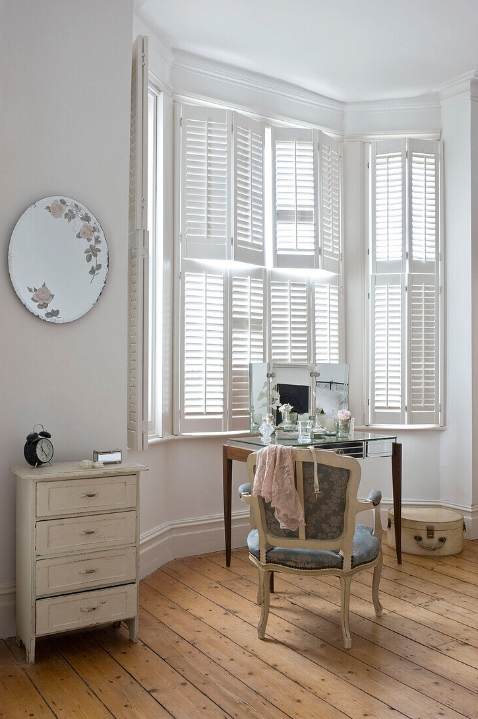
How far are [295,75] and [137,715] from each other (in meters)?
4.16

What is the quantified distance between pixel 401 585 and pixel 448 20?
3.45m

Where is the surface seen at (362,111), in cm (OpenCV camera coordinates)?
(100, -199, 505)

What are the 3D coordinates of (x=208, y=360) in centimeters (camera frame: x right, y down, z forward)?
(-21, 0, 430)

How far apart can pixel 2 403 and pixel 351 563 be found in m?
1.76

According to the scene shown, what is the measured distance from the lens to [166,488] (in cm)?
412

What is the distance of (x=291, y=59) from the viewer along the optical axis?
14.3 feet

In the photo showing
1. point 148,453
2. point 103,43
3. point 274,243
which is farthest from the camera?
point 274,243

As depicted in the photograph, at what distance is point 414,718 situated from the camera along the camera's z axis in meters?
2.24

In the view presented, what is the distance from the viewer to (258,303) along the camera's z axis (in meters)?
4.59

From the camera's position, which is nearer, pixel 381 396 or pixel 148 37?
pixel 148 37

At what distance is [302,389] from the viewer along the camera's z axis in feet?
14.2

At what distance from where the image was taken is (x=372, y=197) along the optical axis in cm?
498

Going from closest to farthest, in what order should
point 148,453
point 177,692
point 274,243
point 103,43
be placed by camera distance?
point 177,692 → point 103,43 → point 148,453 → point 274,243

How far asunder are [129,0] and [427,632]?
3528 millimetres

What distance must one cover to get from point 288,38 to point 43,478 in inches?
125

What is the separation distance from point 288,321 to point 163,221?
123 cm

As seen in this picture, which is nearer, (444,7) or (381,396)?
(444,7)

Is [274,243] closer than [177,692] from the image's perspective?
No

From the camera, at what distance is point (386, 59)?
437 centimetres

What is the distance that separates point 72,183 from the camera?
3123mm

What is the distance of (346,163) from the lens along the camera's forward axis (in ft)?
16.5

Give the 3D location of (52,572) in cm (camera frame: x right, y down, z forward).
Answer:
(-79, 90, 266)
